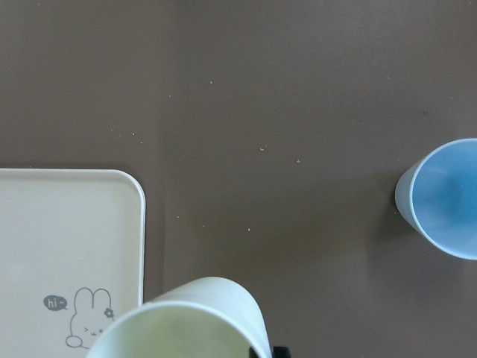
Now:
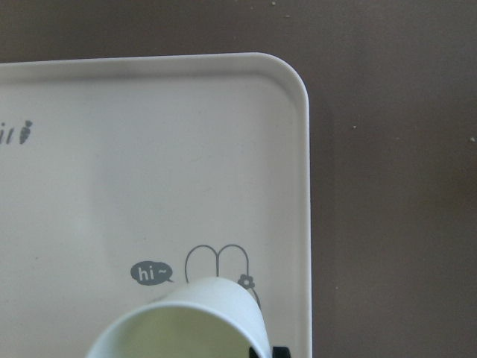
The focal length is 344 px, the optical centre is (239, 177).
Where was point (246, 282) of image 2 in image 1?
[109, 313]
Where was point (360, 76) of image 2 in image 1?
[181, 184]
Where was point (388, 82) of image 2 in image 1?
[198, 189]
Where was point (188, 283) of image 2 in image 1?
[75, 312]
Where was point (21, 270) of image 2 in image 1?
out of view
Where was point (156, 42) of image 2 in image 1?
[63, 156]
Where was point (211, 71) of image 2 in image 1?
[92, 177]
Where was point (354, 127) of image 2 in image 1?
[176, 217]
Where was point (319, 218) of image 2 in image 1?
[153, 274]
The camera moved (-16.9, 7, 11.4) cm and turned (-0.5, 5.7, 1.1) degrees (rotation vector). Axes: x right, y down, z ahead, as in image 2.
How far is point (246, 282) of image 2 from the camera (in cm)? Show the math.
Same point in image 1: (109, 313)
Lens distortion: small
With the camera's turn undone = (109, 313) rotated by (0.5, -5.7, -1.1) degrees = (72, 318)
Parallax in x = 72 - 246 = -174 px
Pixels from centre = 72 - 239 = -167 px
Depth = (focal length * move right - pixels from centre * move ahead) / parallax = (344 * (-16.9) - (-167) * 11.4) / (-174) = (-5813.6 - (-1903.8)) / (-174) = -3909.8 / (-174) = 22.5 cm
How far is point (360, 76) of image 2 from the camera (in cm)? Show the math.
Same point in image 1: (181, 184)
Lens distortion: small
With the camera's turn undone = (181, 184) rotated by (0.5, -5.7, -1.1) degrees = (145, 183)
Parallax in x = 145 - 360 = -215 px
Pixels from centre = 145 - 239 = -94 px
Depth = (focal length * move right - pixels from centre * move ahead) / parallax = (344 * (-16.9) - (-94) * 11.4) / (-215) = (-5813.6 - (-1071.6)) / (-215) = -4742 / (-215) = 22.1 cm
